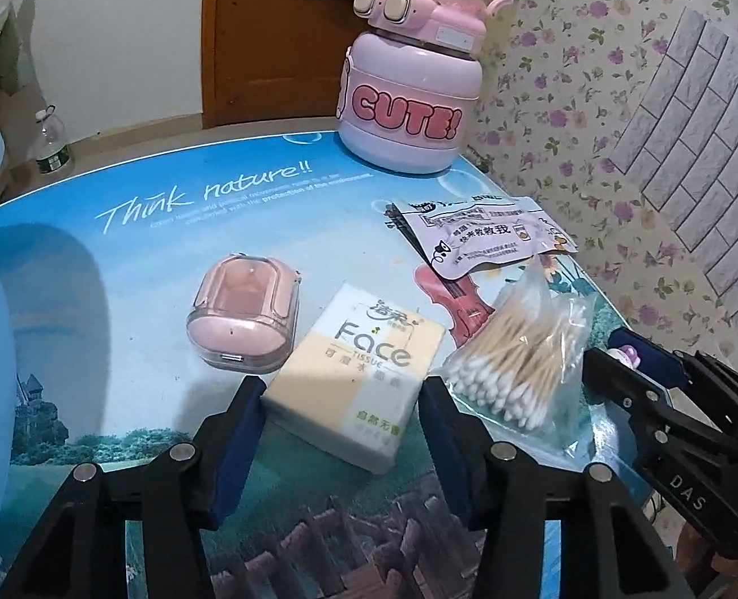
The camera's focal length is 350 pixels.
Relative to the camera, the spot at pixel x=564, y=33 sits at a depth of 29.2 in.
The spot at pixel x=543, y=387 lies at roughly 5.5 in from the camera.
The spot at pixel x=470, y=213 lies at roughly 8.8 in from the camera.
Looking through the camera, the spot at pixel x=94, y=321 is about 5.0 in away.
